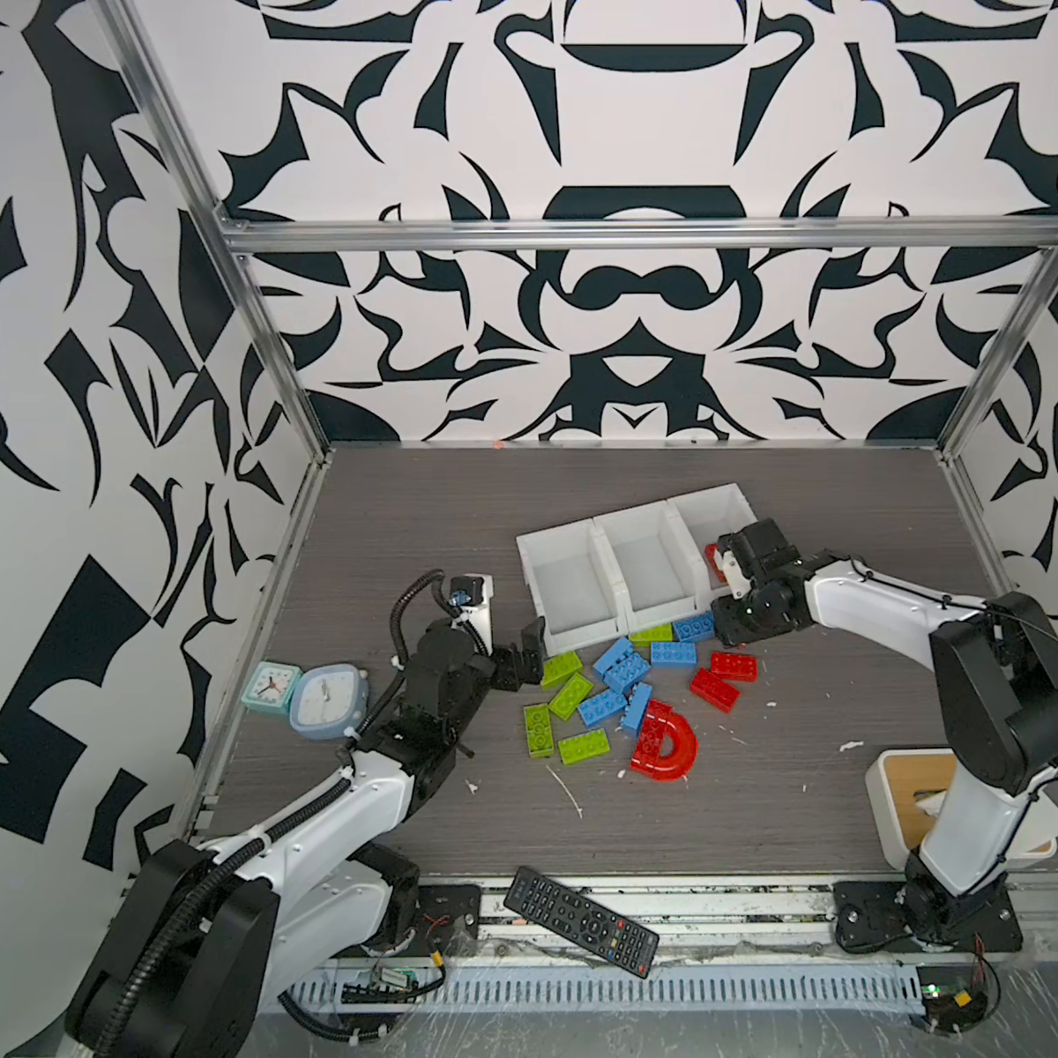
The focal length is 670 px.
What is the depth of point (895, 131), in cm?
86.8
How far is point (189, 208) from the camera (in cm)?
90.3
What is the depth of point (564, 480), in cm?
125.1
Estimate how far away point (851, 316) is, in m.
1.09
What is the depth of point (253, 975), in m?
0.43
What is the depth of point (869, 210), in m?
0.95
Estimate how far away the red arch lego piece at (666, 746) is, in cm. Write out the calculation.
Edge pixels: (657, 780), (676, 712)
Physical size ≈ 9.1 cm
Size in pixels = sqrt((676 - 657)^2 + (780 - 712)^2) = 71 px
Distance = focal length * physical size / size in pixels = 670 * 9.1 / 71 = 85.9 cm
